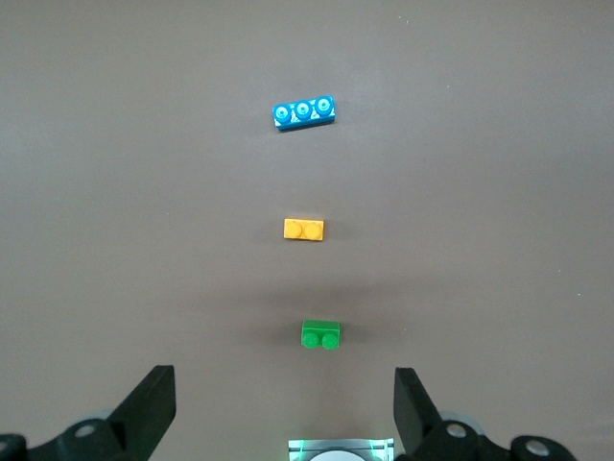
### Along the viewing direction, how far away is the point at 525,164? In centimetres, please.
60.3

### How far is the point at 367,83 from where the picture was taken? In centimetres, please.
59.3

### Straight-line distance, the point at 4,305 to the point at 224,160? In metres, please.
0.488

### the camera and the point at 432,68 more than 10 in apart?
yes

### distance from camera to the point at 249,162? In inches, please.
24.3

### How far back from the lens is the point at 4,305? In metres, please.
0.671

